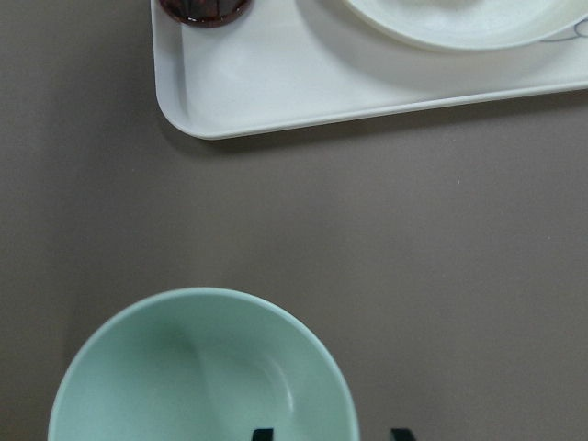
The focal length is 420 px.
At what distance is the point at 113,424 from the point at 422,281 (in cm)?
17.8

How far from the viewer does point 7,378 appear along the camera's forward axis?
0.804 feet

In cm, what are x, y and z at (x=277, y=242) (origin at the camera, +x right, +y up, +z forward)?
(-1.0, -1.3, 24.9)

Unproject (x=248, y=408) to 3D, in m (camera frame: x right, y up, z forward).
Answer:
(-0.025, -0.102, 0.230)

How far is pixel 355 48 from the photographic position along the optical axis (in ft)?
0.871

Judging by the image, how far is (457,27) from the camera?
0.261 metres

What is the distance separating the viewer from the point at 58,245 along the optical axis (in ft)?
0.844

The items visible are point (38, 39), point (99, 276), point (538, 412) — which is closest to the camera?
point (538, 412)

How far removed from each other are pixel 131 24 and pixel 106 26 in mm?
18

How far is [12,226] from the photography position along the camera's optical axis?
0.857 feet

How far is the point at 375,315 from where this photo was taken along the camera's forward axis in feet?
0.782

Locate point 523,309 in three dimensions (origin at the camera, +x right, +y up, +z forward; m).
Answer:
(0.126, -0.050, 0.234)

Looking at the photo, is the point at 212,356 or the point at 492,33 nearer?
the point at 212,356

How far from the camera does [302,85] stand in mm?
263

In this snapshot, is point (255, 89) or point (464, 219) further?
point (255, 89)

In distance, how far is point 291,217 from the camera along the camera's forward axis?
251 mm

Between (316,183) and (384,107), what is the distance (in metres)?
0.062

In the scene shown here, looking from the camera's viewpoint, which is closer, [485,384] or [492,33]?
[485,384]

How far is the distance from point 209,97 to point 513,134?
185 millimetres

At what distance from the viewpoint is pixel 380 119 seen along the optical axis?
0.848ft

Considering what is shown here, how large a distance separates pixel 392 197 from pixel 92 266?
0.183m

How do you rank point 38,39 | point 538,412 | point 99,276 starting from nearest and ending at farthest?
point 538,412, point 99,276, point 38,39

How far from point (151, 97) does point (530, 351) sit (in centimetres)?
26.8
